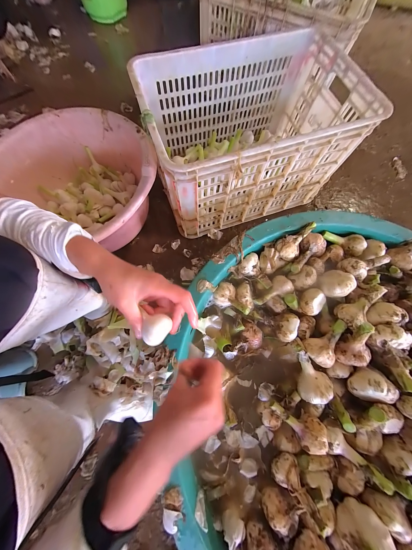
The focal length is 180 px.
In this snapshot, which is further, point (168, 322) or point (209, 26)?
point (209, 26)

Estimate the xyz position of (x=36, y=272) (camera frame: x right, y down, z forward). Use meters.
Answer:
(-0.201, -0.003, 0.209)

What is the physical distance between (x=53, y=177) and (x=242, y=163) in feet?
2.232

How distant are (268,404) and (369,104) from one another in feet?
2.354

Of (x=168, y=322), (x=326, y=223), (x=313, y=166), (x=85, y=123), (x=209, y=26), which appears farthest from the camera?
(x=209, y=26)

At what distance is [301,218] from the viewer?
40.2 cm

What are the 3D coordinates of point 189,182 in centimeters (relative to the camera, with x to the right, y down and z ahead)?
(-3.4, -19.4, 37.1)

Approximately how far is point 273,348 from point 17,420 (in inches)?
15.73

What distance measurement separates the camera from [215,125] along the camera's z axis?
2.058 ft

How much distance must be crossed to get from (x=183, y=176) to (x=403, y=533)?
676 millimetres

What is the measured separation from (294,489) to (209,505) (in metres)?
0.144

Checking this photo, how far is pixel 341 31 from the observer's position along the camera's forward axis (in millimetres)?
528

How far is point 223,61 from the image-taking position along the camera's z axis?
1.576ft

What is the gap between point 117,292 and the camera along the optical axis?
0.721ft

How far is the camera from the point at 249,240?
1.254 ft

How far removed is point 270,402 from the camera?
1.111 feet

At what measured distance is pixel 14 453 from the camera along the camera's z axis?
0.181 m

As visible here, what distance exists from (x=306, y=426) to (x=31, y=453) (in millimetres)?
389

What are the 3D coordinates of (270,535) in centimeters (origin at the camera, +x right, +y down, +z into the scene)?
(10.3, 41.5, 28.2)

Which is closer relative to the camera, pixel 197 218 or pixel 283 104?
pixel 197 218

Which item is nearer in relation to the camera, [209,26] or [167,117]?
[167,117]

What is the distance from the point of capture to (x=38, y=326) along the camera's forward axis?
260 mm

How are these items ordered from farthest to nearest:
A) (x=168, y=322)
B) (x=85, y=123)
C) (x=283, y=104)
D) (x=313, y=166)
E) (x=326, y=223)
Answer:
(x=283, y=104)
(x=85, y=123)
(x=313, y=166)
(x=326, y=223)
(x=168, y=322)
